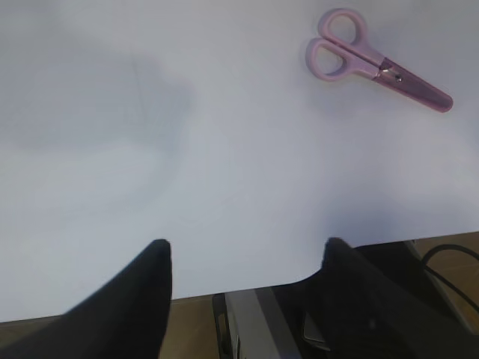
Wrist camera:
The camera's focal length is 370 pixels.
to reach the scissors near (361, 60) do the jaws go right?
Yes

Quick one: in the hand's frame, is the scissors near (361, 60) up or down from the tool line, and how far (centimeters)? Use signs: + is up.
5.1

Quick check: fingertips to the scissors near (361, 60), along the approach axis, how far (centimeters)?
19.2

